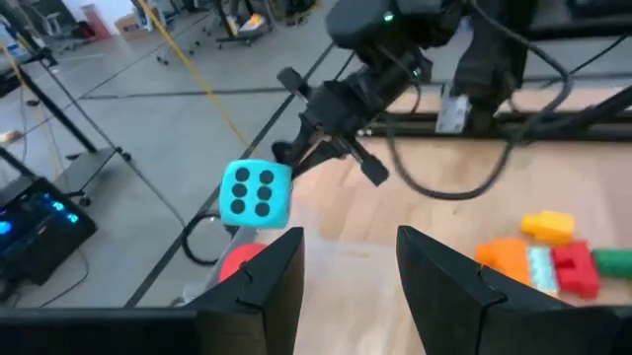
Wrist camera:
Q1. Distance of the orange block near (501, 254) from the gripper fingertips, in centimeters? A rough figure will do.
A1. Close to 39cm.

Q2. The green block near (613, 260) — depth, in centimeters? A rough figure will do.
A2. Close to 38cm.

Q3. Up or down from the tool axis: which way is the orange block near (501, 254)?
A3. Move the gripper down.

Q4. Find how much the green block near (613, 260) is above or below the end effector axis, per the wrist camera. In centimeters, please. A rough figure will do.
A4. 16cm down relative to the gripper axis.

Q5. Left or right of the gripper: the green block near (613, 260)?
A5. Right!

